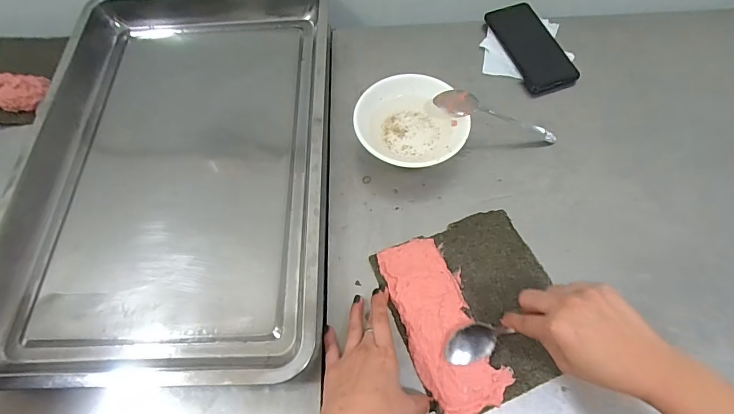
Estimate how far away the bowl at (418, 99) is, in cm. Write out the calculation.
Edges: (352, 122), (471, 122)
Actual size across the line of sight ≈ 15.7 cm
Apparent size = 471 - 352 = 119 px
Focal length ≈ 400 px
Depth = focal length × actual size / apparent size = 400 × 15.7 / 119 = 52.8 cm
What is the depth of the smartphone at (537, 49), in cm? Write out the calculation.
Edges: (507, 6), (558, 90)
Actual size across the line of sight ≈ 14.9 cm
Apparent size = √((558 - 507)² + (90 - 6)²) = 98 px
Depth = focal length × actual size / apparent size = 400 × 14.9 / 98 = 60.8 cm
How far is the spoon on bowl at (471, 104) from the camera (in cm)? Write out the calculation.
Edges: (432, 100), (555, 136)
Actual size across the line of sight ≈ 16.8 cm
Apparent size = √((555 - 432)² + (136 - 100)²) = 128 px
Depth = focal length × actual size / apparent size = 400 × 16.8 / 128 = 52.5 cm
